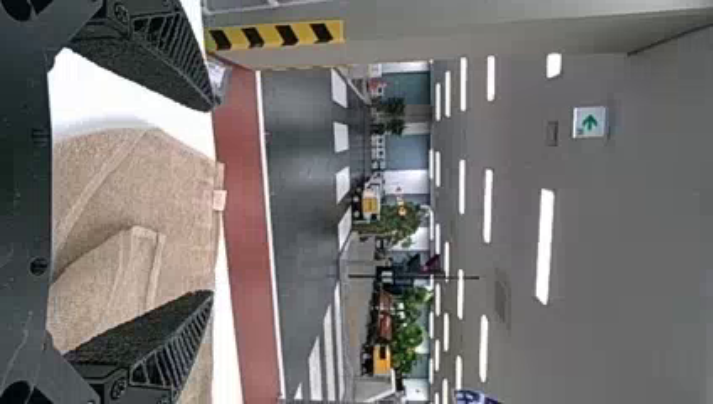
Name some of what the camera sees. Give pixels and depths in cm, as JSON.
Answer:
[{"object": "towel", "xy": [126, 228], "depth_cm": 33.4}]

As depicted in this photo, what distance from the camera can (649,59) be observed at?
229.9 centimetres

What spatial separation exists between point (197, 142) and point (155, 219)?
13.9 centimetres

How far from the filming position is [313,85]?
504.0cm

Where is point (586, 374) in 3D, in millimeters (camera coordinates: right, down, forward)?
(2002, 1520, 3147)

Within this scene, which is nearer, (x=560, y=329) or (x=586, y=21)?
(x=586, y=21)

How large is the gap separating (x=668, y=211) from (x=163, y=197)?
2746 millimetres

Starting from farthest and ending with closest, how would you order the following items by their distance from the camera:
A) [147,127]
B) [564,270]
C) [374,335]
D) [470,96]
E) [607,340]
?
[374,335] → [470,96] → [564,270] → [607,340] → [147,127]

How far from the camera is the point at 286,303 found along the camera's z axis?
3576 millimetres

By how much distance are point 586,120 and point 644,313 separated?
1401 millimetres

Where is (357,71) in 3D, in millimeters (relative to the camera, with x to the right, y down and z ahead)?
(13, -2882, 8134)

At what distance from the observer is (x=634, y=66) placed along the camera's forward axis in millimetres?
2442

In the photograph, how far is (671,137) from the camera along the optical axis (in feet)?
7.00

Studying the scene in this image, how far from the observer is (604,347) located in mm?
2855

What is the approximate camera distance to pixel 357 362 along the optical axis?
8.93 meters

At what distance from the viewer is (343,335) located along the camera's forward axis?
22.745ft

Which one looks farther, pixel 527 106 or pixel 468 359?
pixel 468 359

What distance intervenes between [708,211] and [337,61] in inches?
90.89
